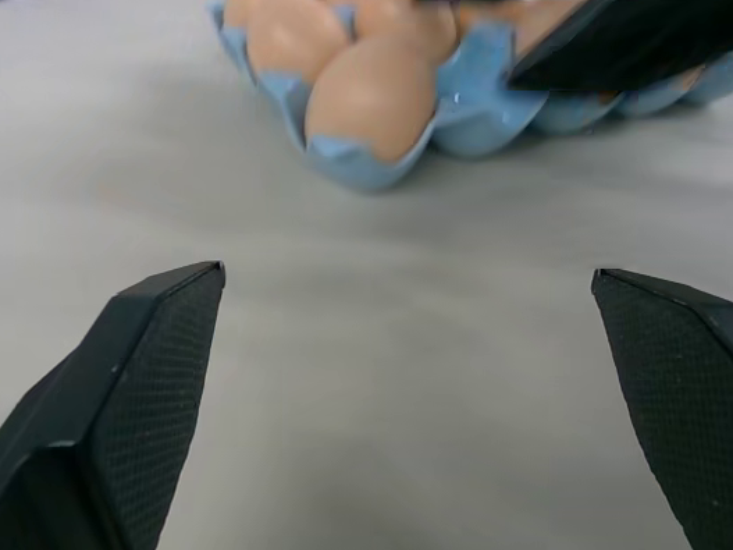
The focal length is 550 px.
The camera sees the tan-orange egg at (373, 99) at a depth of 17.8 cm.
To grasp the tan-orange egg at (373, 99), the gripper must open about 4.1 cm.
